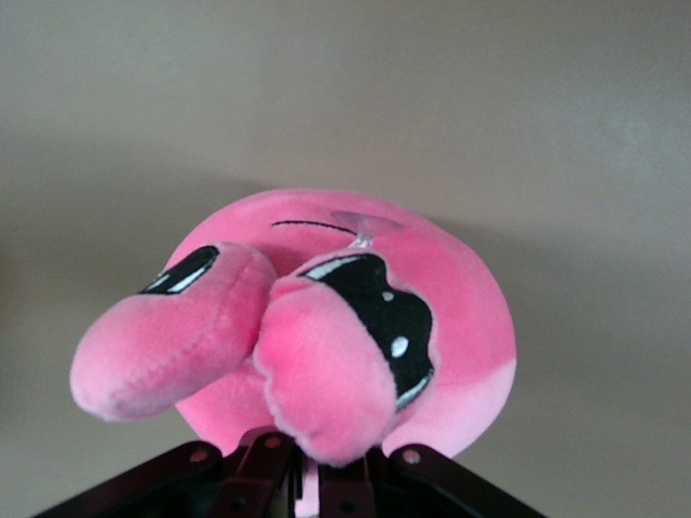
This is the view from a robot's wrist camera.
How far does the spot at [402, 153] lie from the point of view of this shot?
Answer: around 33.4 centimeters
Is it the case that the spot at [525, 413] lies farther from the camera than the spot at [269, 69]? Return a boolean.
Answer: true
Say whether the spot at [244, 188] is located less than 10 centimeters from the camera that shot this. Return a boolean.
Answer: false
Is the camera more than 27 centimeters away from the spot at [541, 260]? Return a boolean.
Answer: true
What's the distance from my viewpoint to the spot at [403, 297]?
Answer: around 13.6 centimeters
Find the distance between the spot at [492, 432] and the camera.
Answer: around 40.8 centimeters
